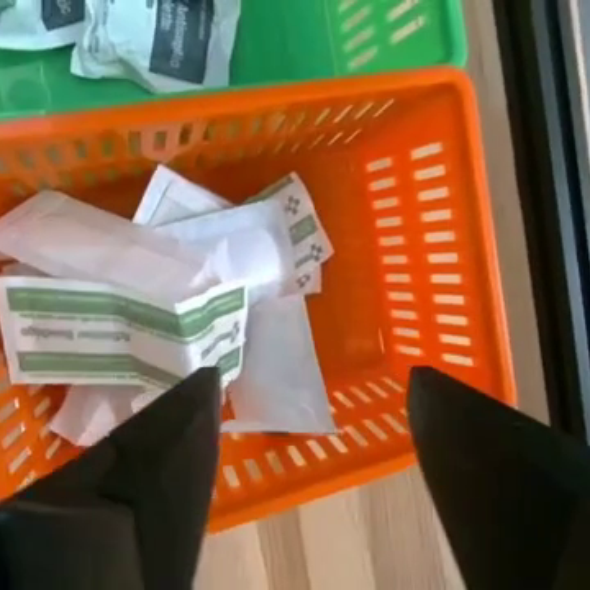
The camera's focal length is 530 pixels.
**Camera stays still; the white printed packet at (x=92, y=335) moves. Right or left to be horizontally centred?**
Right.

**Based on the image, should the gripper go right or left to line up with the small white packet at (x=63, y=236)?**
Left.

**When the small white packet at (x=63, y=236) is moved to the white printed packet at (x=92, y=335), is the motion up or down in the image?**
Down.

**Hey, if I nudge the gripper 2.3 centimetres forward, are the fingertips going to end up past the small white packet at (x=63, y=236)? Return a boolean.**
False

